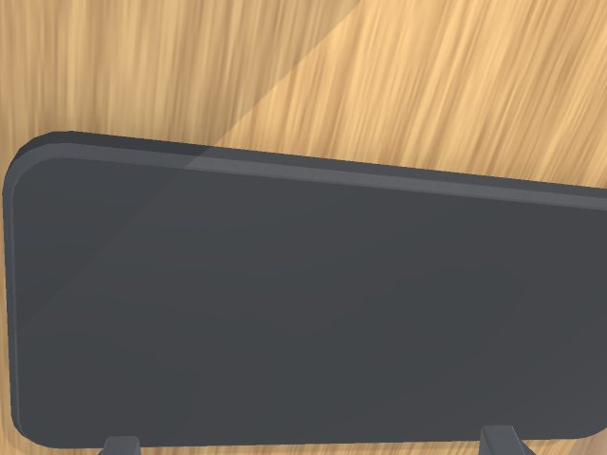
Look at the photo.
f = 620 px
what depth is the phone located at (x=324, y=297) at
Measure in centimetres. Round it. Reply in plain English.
From the lens, the phone located at (x=324, y=297) is about 13 cm away.
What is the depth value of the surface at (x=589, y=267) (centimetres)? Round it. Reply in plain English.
In camera coordinates, the surface at (x=589, y=267) has a depth of 14 cm.
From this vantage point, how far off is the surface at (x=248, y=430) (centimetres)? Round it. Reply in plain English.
From the lens, the surface at (x=248, y=430) is about 15 cm away.
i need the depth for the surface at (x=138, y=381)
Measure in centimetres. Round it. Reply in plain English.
The range from the camera to the surface at (x=138, y=381) is 13 cm.
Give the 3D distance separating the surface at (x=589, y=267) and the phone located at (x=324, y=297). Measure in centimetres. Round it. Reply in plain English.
As the crow flies, the surface at (x=589, y=267) to the phone located at (x=324, y=297) is 6 cm.
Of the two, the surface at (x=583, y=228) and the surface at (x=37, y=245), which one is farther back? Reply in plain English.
Comparing the surface at (x=583, y=228) with the surface at (x=37, y=245), the object at greater depth is the surface at (x=583, y=228).
